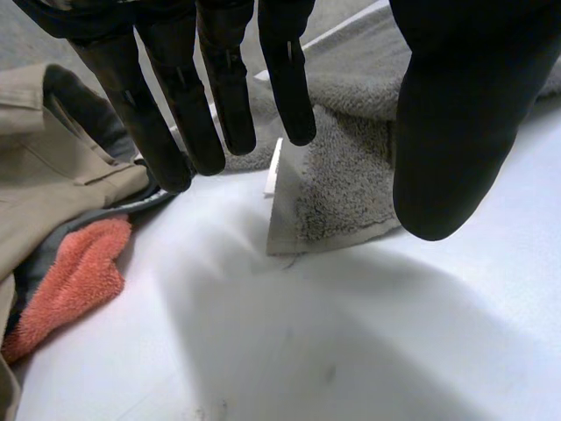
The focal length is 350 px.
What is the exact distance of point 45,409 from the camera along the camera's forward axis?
16.1cm

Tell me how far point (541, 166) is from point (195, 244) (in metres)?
0.188

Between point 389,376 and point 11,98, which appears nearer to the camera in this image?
point 389,376

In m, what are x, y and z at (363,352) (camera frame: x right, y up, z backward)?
(0.027, -0.046, -0.114)

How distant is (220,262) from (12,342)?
0.123 meters

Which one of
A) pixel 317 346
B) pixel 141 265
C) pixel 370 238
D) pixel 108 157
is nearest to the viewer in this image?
pixel 317 346

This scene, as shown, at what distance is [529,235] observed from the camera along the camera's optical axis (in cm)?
12.3

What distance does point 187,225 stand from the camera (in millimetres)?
251

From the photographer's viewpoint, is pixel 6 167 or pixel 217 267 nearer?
pixel 217 267

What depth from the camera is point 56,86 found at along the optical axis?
0.311 meters

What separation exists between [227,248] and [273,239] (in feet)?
0.120

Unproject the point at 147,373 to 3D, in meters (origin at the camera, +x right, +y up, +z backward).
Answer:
(-0.059, -0.070, -0.151)

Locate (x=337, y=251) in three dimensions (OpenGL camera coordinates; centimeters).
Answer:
(2.6, -1.8, -16.0)

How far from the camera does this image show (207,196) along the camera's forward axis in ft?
0.918

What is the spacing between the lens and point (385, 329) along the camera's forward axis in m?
0.117

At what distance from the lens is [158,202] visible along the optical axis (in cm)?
29.7

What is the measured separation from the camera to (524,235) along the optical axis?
0.124m

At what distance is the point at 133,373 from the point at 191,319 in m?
0.033

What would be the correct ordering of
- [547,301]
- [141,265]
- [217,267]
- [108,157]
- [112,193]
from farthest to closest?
[108,157] > [112,193] > [141,265] > [217,267] > [547,301]

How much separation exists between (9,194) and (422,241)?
27.1cm

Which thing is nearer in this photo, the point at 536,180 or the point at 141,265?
the point at 536,180

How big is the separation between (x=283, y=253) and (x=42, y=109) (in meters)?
0.220

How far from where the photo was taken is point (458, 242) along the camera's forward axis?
0.133m
